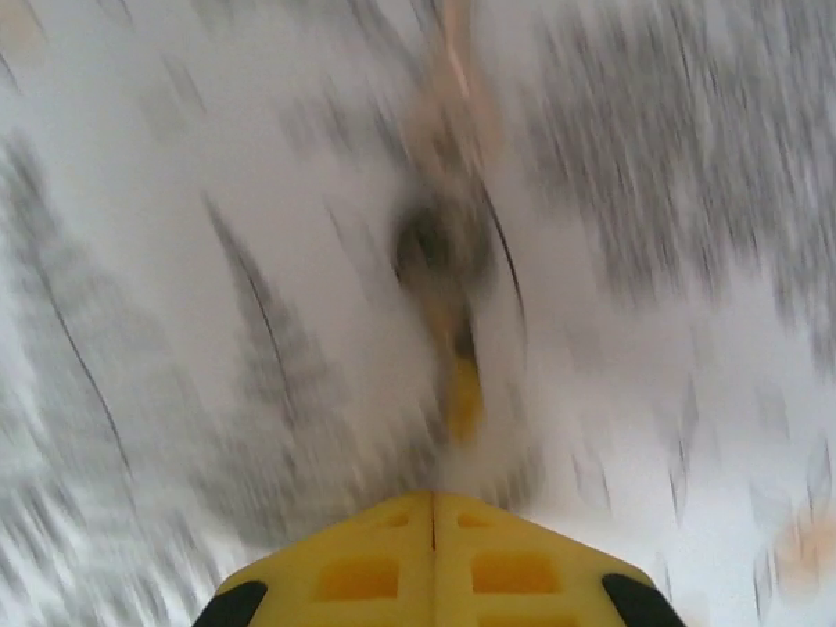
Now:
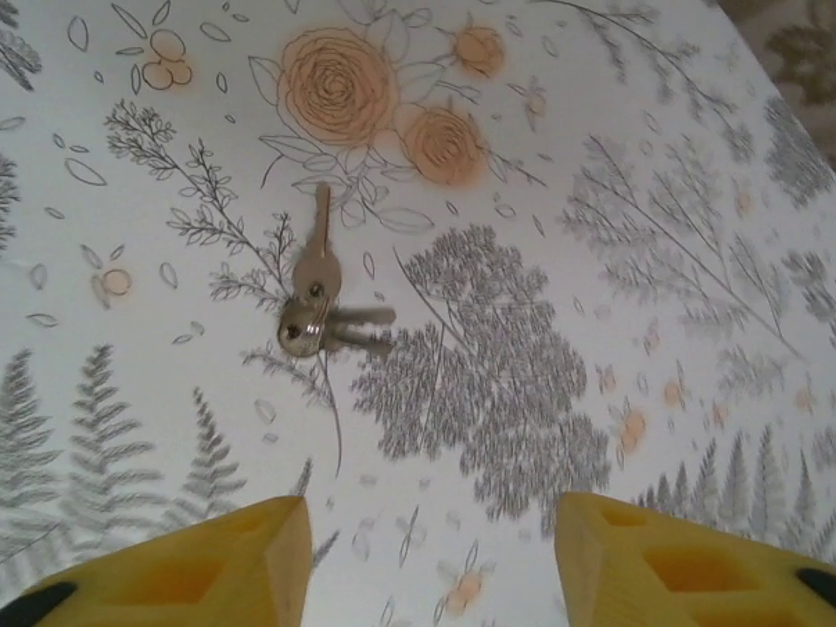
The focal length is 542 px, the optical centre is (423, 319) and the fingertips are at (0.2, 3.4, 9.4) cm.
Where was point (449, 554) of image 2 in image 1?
[766, 464]
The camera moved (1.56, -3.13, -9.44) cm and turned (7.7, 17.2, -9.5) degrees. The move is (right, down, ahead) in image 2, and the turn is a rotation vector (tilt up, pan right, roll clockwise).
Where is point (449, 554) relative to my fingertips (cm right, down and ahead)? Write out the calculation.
Match in image 1: (766, 464)
Lens distortion: small
Without the rotation = (766, 464) rotated by (-7.7, -17.2, 9.5) degrees = (550, 561)
Shift in x = 550 − 449 = 101 px
Pixels from centre = 550 − 423 = 127 px
Depth = (focal length × move right − pixels from centre × move ahead) / shift = (542 × 1.56 − 127 × (-9.44)) / 101 = (845.52 − (-1198.88)) / 101 = 2044.4 / 101 = 20.2 cm
Right of the camera = (x − centre x) × depth / focal length = (449 − 423) × 20.2 / 542 = 1.0 cm
Down from the camera = (y − centre y) × depth / focal length = (554 − 319) × 20.2 / 542 = 8.8 cm
Offset = (right, down, depth) − fingertips = (1.0, 8.8, 20.2) − (0.2, 3.4, 9.4) = (0.8, 5.4, 10.8) cm
Between the fingers? no
